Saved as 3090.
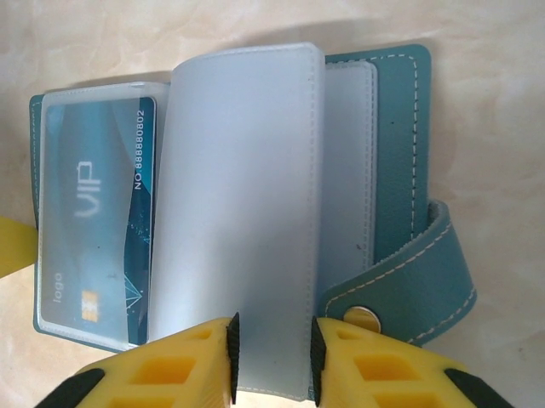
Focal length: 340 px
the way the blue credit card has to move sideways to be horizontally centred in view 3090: right.
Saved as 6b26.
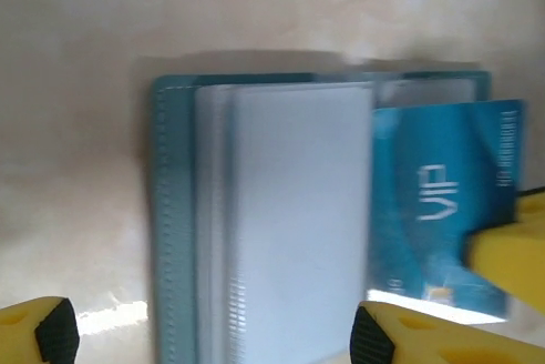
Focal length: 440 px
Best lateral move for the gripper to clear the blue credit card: left.
